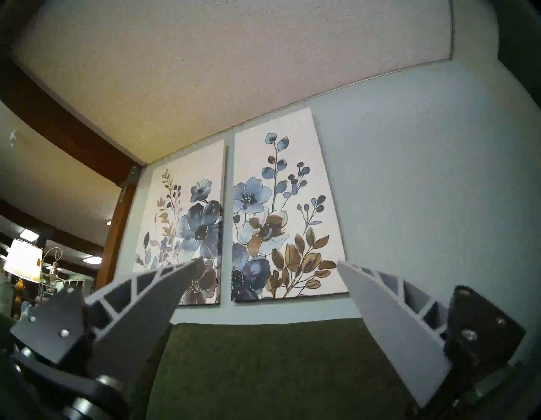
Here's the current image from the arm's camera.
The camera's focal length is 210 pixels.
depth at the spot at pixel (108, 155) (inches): 71
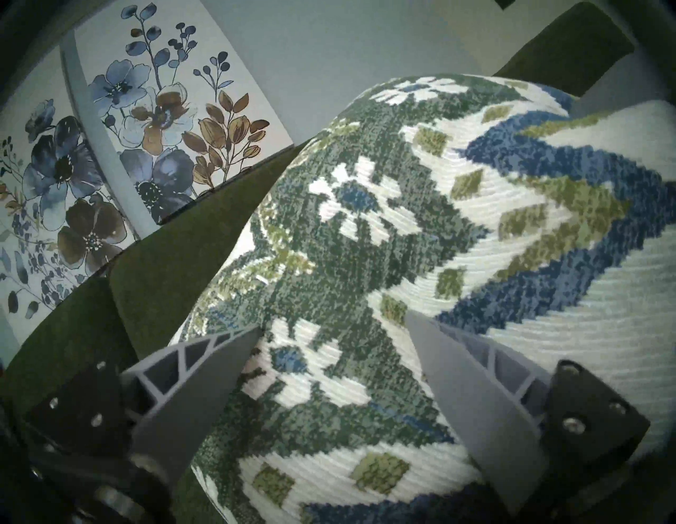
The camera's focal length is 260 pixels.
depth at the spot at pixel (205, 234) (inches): 23
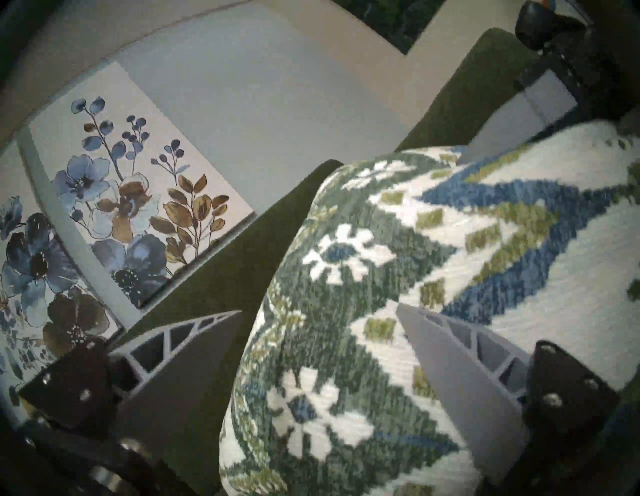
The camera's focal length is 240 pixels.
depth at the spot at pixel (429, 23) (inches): 41
